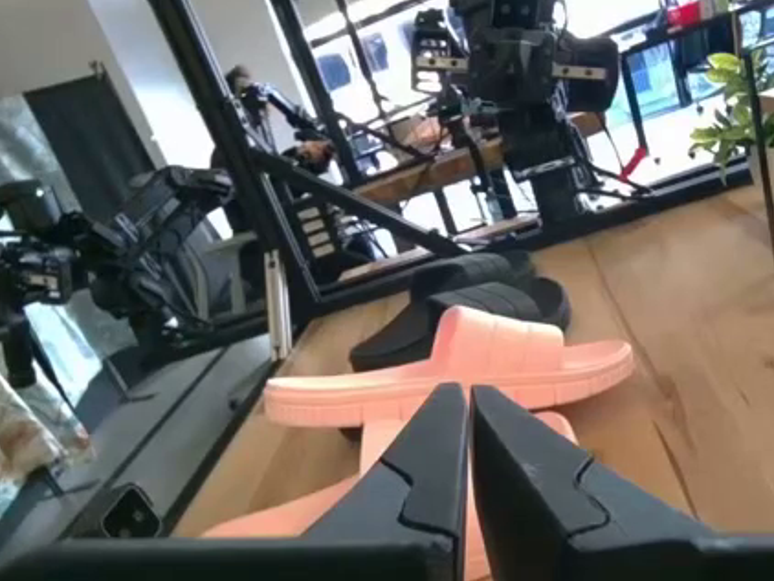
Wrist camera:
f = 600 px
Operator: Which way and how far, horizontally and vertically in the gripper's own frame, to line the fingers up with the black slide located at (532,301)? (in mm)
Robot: 82 millimeters to the right, then 118 millimeters down
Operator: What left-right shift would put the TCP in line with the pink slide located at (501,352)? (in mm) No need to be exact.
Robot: 38 millimeters to the right
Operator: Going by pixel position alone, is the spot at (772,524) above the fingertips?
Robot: no
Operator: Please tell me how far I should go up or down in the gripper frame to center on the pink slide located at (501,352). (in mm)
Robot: 102 millimeters down
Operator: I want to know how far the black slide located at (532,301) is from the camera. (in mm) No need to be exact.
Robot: ~516 millimeters
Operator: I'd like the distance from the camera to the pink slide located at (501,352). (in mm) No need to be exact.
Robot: ~381 millimeters
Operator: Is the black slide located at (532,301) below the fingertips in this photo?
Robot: no
